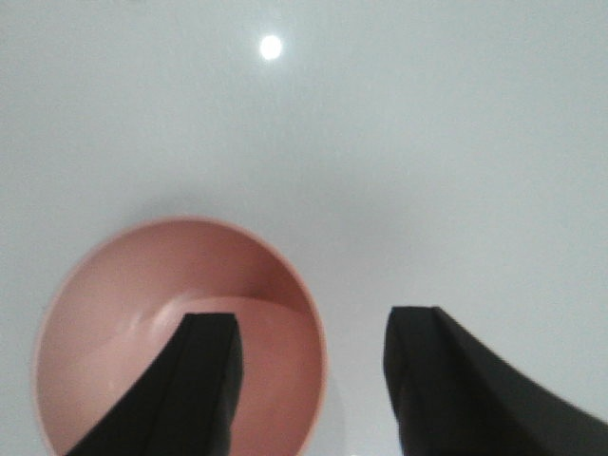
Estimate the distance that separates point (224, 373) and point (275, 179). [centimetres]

20.8

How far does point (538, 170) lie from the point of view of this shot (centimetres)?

28.3

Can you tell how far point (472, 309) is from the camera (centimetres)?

27.0

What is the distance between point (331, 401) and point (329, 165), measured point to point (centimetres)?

13.7

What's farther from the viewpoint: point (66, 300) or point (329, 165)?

point (329, 165)

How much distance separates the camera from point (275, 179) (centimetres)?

28.6

